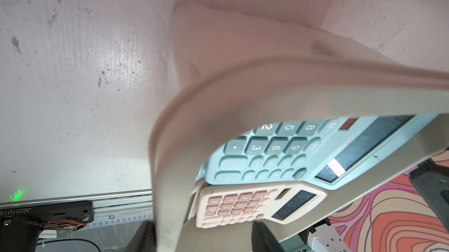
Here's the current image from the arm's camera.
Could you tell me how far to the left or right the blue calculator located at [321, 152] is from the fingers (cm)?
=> Right 9.4cm.
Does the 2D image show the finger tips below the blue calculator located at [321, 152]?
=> Yes.
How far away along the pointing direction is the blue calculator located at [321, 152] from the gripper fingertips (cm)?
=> 7.1cm.
